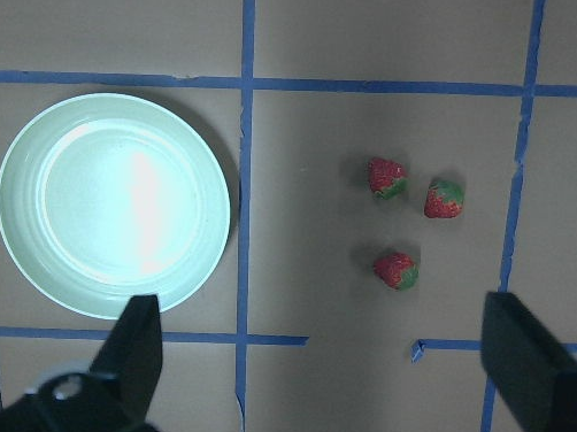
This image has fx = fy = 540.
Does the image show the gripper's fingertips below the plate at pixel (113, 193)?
yes
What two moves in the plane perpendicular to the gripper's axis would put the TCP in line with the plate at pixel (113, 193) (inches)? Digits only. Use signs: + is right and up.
[-6.6, -1.5]
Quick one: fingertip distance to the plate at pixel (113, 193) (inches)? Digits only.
13.8
